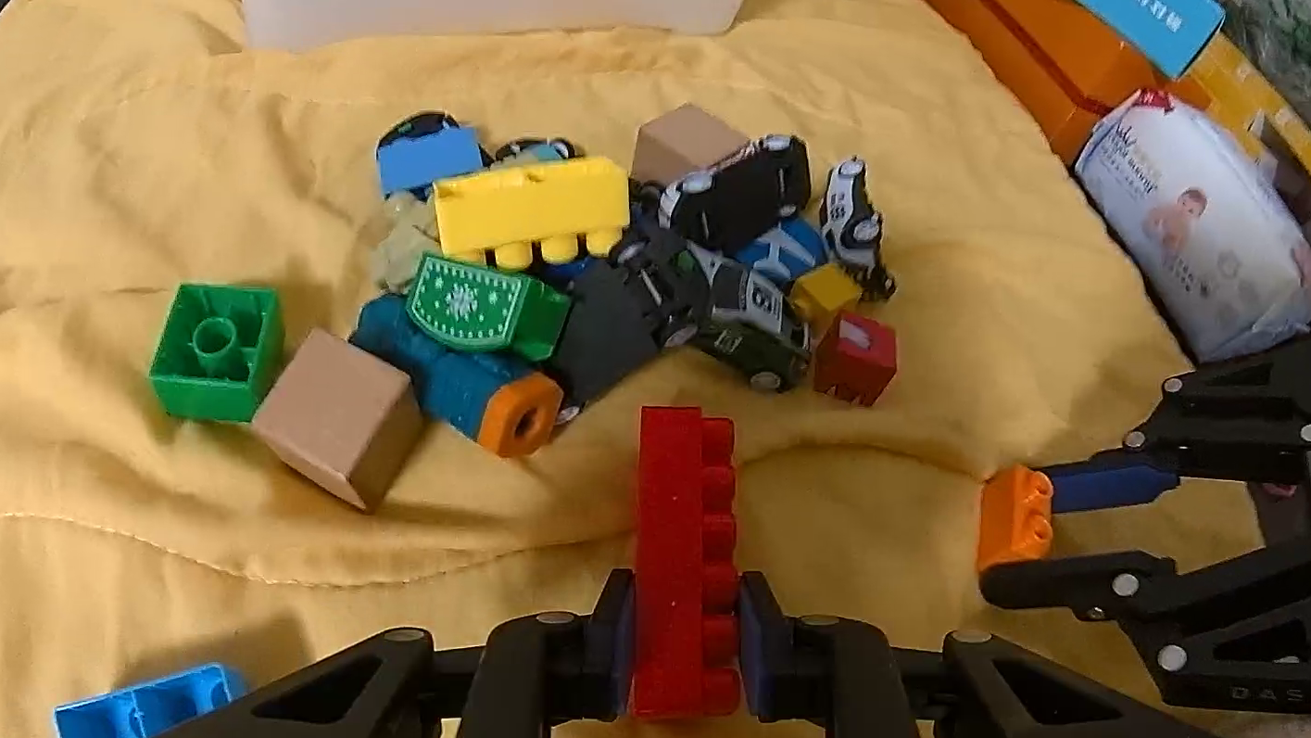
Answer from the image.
**Question:** Which way must the long red brick at (683, 553) move to reach the wooden cube at (340, 419), left or right?
**Answer:** left

**Question:** In terms of the image's left and right, which way does the wooden cube at (340, 419) go to reach the wipes pack at (1195, 238)?
**Answer:** right

**Question:** For a robot that picked up the long red brick at (683, 553), which way would it carry it to reach the blue brick at (145, 711), left or right in the frame?
**Answer:** left

**Question:** Determine whether the wipes pack at (1195, 238) is down or up from the wooden cube at (340, 419) in the image.
**Answer:** up

